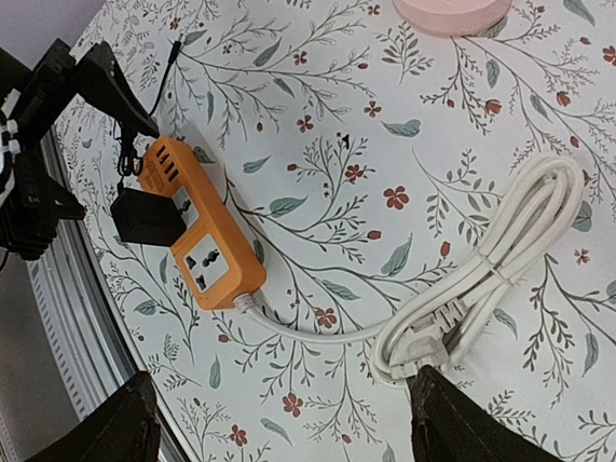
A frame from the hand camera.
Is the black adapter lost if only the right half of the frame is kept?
Yes.
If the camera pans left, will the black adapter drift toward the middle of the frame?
Yes.
